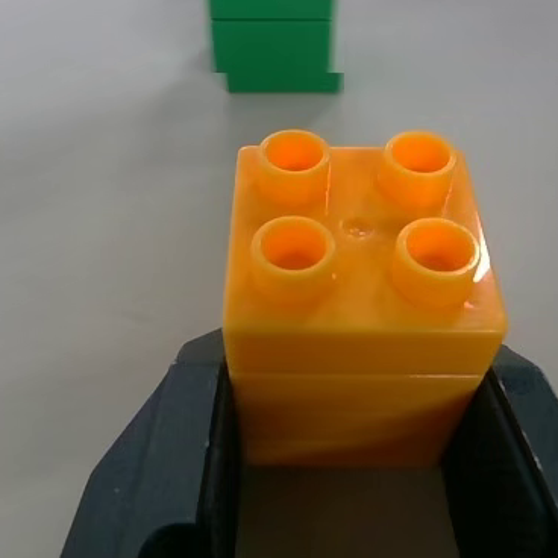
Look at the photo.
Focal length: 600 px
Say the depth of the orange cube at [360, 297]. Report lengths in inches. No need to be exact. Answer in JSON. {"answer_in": 3}
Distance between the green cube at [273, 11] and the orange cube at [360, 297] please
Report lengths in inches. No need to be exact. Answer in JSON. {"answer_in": 4}
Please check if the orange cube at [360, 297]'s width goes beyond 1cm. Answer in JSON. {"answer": true}
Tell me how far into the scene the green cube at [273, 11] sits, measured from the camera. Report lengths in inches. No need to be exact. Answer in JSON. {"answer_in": 6}
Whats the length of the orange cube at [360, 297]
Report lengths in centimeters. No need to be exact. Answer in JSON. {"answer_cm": 5}
